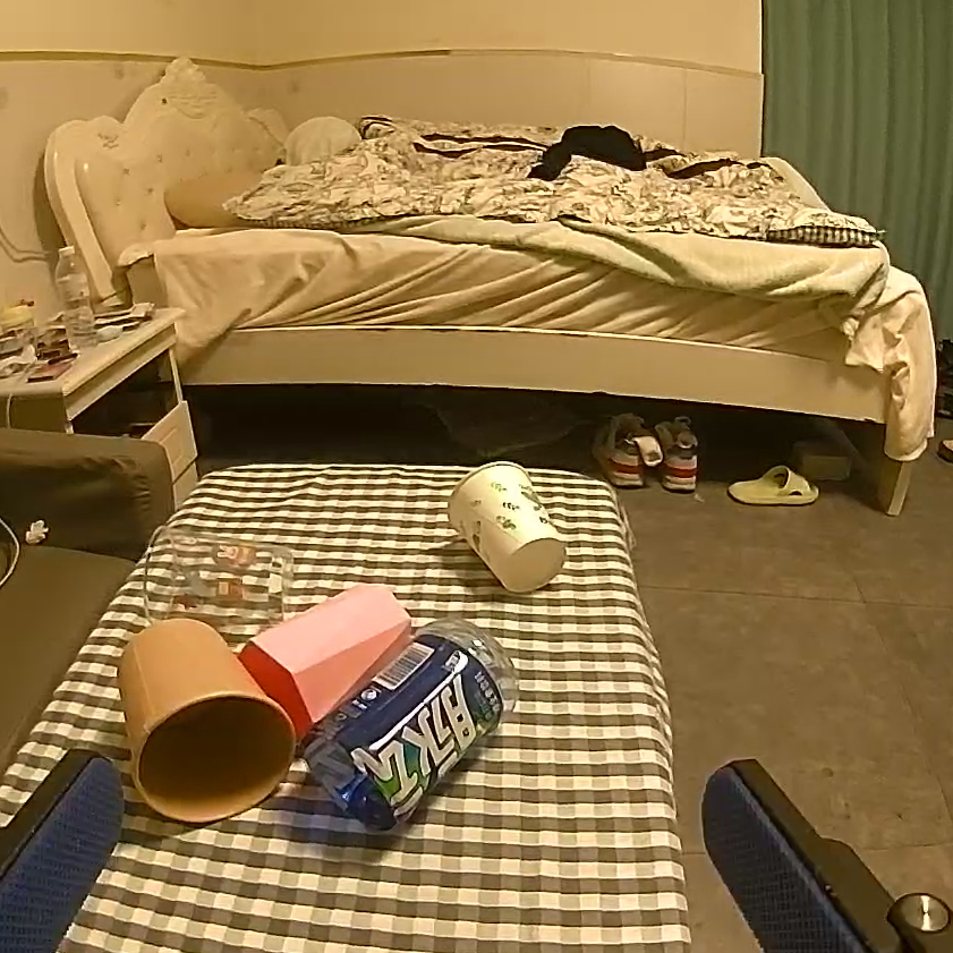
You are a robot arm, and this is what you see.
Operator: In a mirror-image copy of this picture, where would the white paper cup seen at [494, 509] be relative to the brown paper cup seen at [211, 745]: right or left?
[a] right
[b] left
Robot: b
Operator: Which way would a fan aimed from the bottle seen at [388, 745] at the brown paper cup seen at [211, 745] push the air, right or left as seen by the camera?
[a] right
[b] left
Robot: b
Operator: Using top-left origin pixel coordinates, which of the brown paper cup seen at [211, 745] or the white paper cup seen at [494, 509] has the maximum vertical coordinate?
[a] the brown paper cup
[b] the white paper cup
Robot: a
